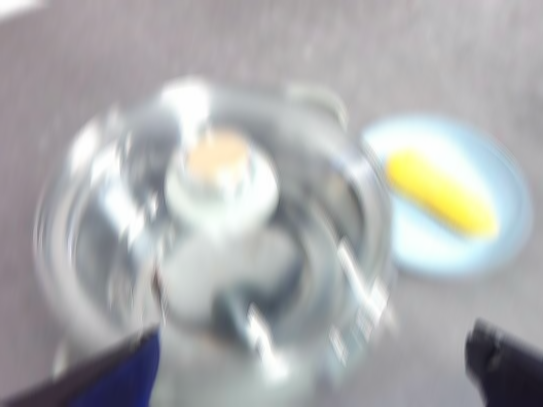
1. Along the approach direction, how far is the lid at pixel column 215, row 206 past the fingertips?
Around 6.5 inches.
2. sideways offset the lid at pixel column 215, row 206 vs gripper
2.5 inches to the left.
